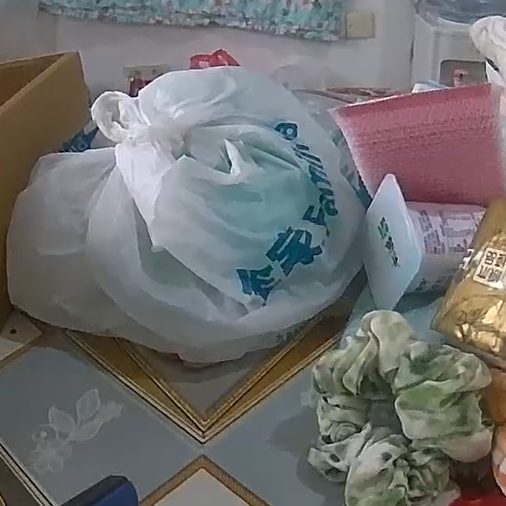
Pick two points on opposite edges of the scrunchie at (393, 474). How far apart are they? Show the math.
True size ~ 7.2 cm
Opposite edges: (337, 348), (448, 475)
Apparent size = sqrt((448 - 337)**2 + (475 - 348)**2) = 169 px
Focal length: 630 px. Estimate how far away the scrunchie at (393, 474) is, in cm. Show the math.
Depth = focal length * true size / apparent size = 630 * 7.2 / 169 = 26.8 cm
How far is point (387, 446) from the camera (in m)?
0.26
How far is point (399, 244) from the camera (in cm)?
32.5
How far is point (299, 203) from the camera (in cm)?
33.6
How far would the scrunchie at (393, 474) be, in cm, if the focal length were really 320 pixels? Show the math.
Depth = focal length * true size / apparent size = 320 * 7.2 / 169 = 13.6 cm
